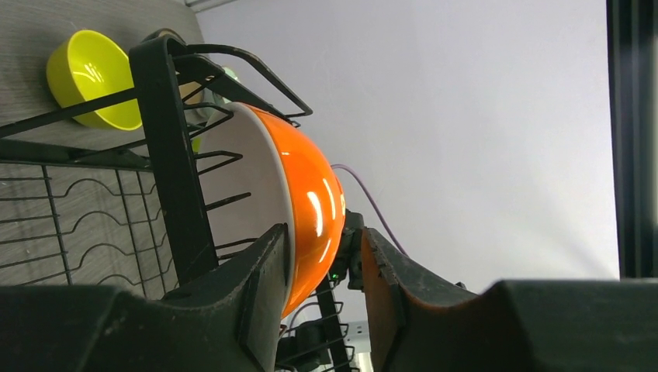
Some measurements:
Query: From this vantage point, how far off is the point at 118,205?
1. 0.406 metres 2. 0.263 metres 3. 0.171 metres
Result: 1
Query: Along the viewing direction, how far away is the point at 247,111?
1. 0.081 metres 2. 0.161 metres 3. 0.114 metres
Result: 2
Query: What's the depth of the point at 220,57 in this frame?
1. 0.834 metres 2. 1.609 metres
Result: 1
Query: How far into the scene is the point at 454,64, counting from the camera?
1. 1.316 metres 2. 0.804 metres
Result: 2
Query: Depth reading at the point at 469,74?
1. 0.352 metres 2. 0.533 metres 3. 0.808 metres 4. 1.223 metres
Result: 3
